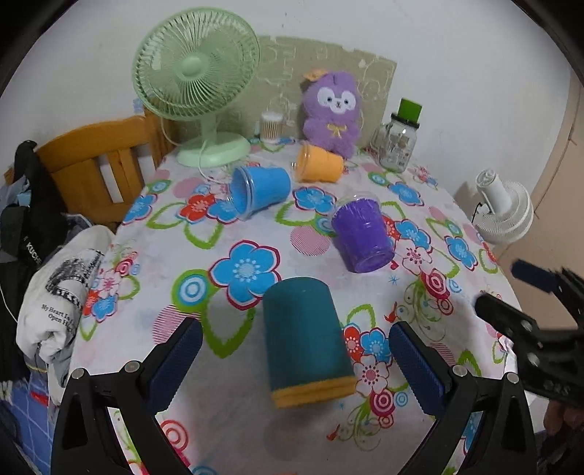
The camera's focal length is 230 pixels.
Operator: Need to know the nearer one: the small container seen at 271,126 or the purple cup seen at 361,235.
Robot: Of the small container seen at 271,126 and the purple cup seen at 361,235, the one in front from the camera's view is the purple cup.
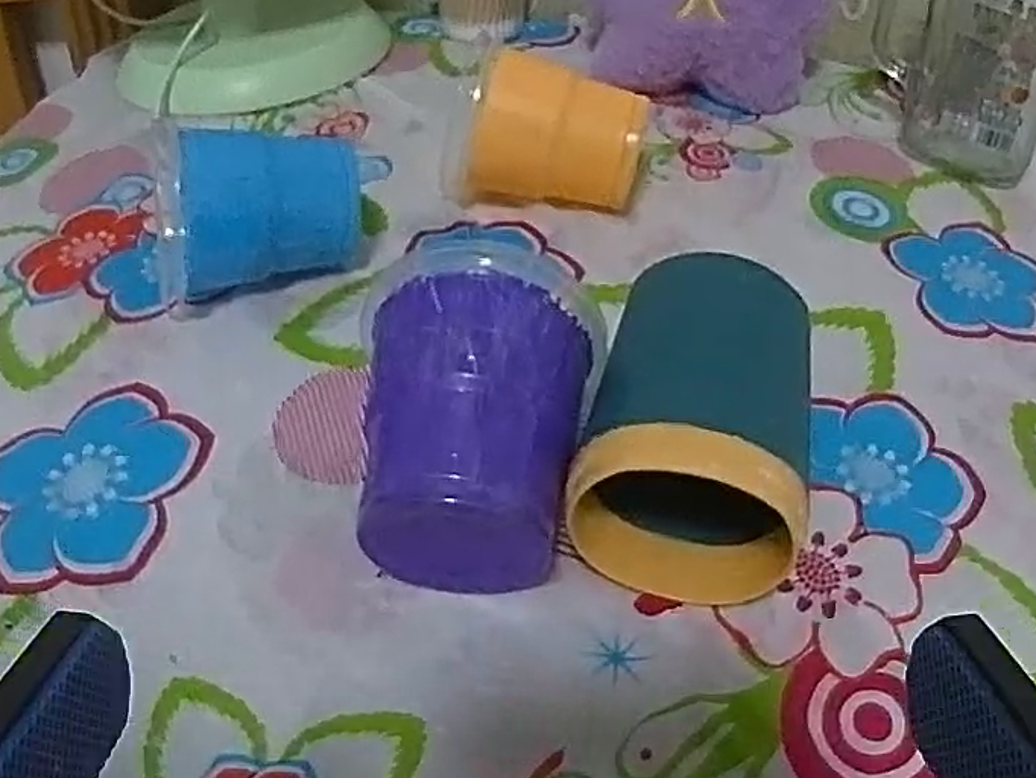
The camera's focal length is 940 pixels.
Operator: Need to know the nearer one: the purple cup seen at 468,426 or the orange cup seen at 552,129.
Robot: Of the purple cup seen at 468,426 and the orange cup seen at 552,129, the one in front from the camera's view is the purple cup.
